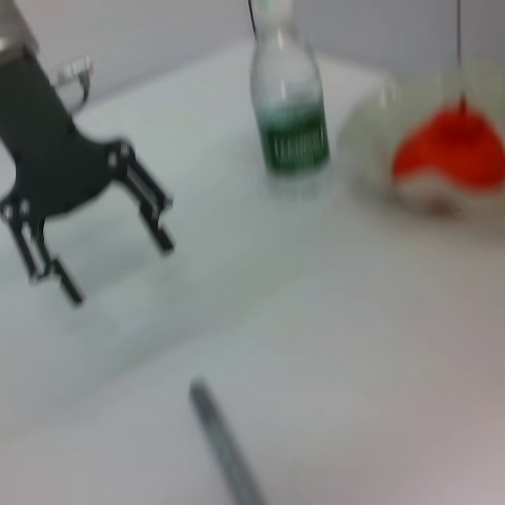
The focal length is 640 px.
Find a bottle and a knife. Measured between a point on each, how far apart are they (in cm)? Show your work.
Bottle: pixel (286, 100), depth ≈ 52.8 cm
Knife: pixel (226, 453), depth ≈ 37.8 cm
Difference across the image ≈ 25.3 cm
Depth difference = 52.8 − 37.8 = 15.0 cm
Distance = √(difference across the image² + depth difference²) = √(25.3² + 15.0²) = 29.4 cm
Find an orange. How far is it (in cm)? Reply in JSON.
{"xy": [447, 158], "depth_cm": 49.5}
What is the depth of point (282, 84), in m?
0.52
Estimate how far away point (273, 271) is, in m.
0.51
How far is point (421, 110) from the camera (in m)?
0.60
